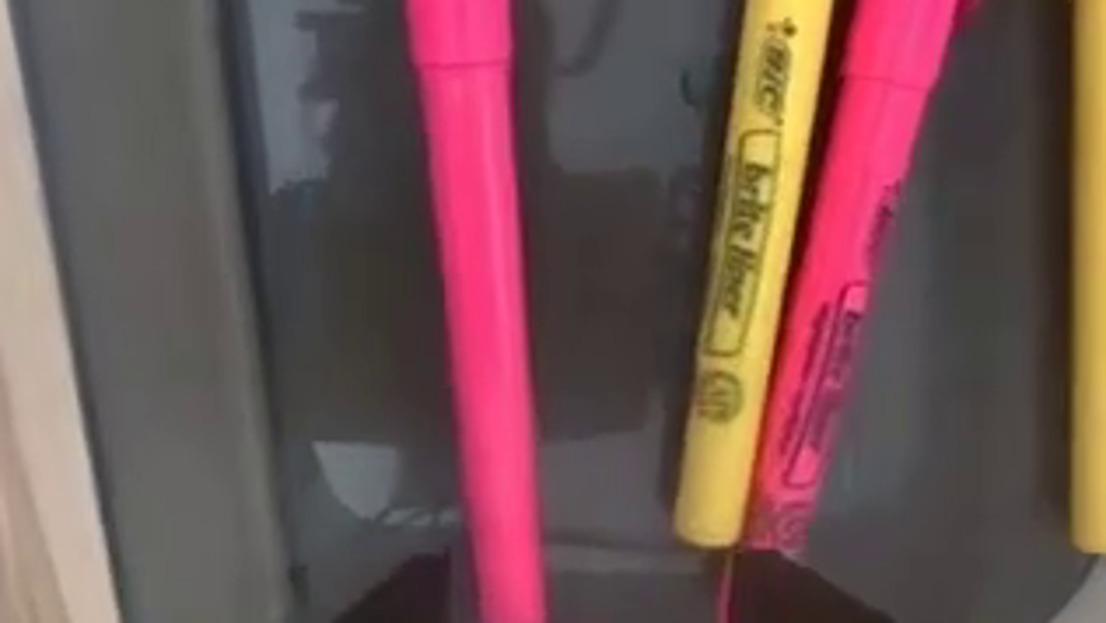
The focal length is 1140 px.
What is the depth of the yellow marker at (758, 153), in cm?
13.6
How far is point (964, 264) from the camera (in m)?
0.154
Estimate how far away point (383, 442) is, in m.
0.157
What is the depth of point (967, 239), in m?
0.153
